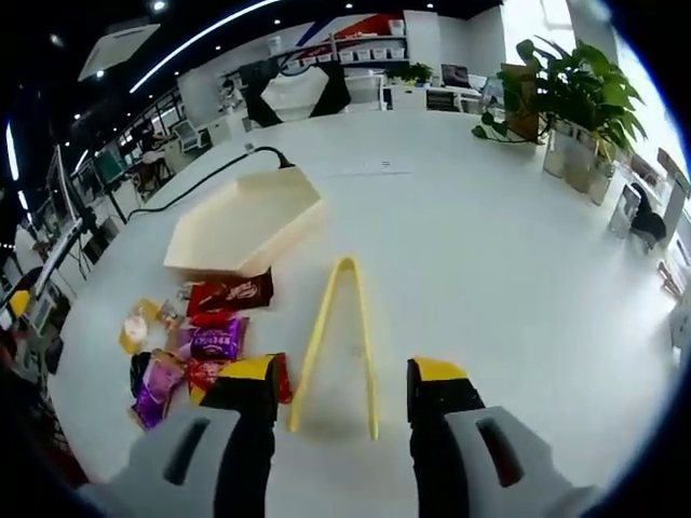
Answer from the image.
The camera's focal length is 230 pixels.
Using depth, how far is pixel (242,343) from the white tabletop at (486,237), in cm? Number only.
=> 24.7
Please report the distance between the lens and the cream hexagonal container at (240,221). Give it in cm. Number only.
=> 27.7
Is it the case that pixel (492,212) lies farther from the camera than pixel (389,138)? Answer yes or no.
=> No
